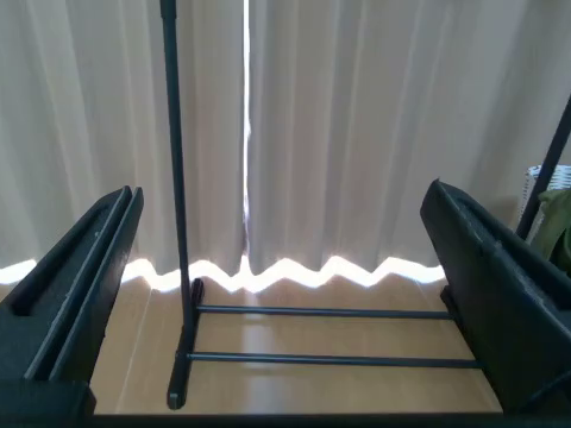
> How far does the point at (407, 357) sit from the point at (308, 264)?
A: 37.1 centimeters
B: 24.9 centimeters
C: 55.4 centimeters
A
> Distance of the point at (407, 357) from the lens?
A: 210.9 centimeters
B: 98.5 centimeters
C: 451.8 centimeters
B
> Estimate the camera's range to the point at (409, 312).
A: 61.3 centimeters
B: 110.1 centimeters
B
